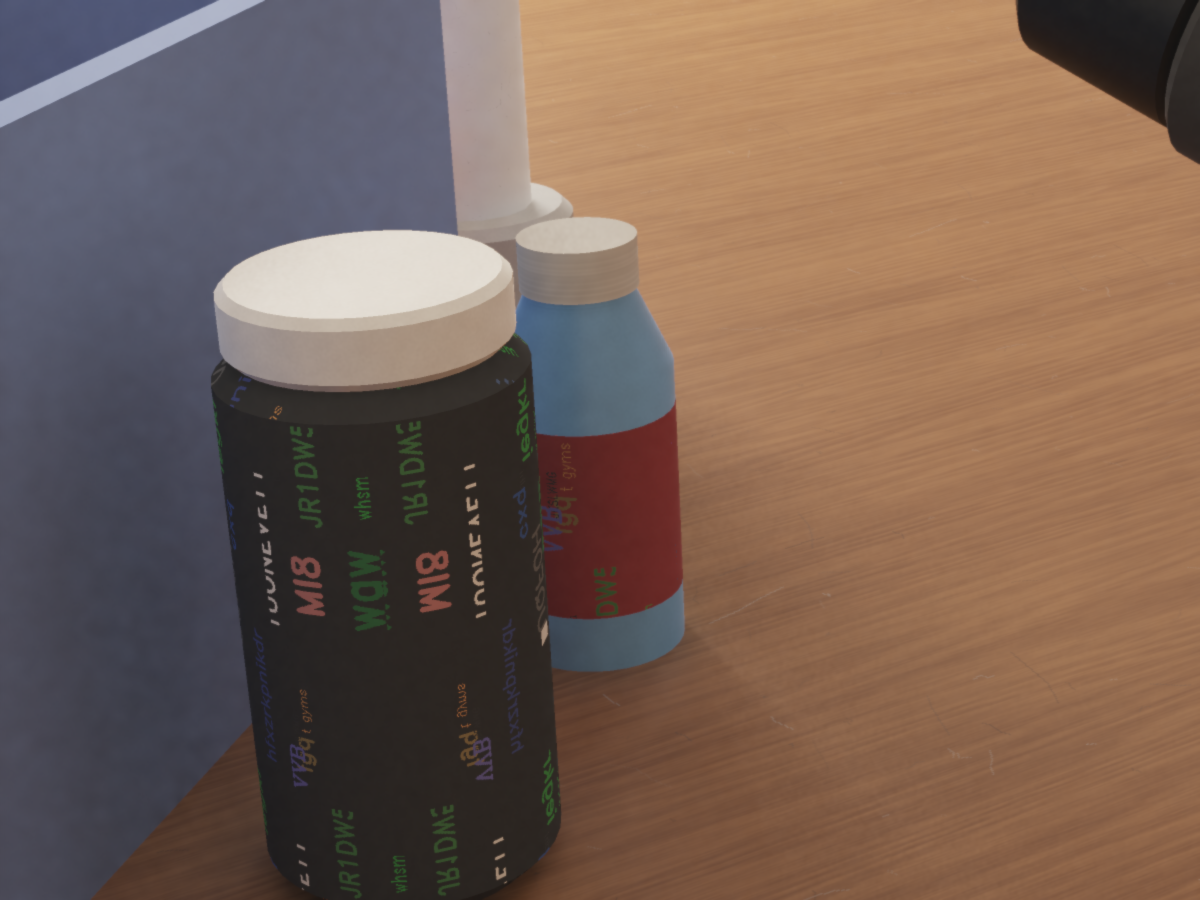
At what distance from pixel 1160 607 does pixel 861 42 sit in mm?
676

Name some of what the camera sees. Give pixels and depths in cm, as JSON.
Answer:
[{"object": "bottle", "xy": [602, 446], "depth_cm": 57.1}]

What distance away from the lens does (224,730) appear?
564 mm

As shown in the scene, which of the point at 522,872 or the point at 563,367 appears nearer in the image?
the point at 522,872

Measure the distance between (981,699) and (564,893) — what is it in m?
0.128

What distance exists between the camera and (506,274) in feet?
1.530

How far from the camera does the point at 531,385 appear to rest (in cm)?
47.5

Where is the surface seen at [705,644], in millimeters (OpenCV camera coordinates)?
(27, 51, 605)

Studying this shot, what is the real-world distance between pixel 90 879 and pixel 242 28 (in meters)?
0.198

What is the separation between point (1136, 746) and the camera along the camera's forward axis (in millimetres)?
546

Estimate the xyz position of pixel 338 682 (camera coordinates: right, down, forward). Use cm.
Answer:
(-5.3, 4.7, 46.9)

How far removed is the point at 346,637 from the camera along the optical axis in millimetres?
465

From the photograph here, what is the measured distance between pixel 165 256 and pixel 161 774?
0.119 metres

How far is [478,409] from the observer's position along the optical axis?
1.494 feet

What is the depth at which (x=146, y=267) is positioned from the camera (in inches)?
20.12

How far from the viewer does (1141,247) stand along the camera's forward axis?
89.1cm

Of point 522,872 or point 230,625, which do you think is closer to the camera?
point 522,872

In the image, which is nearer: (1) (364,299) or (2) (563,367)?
(1) (364,299)
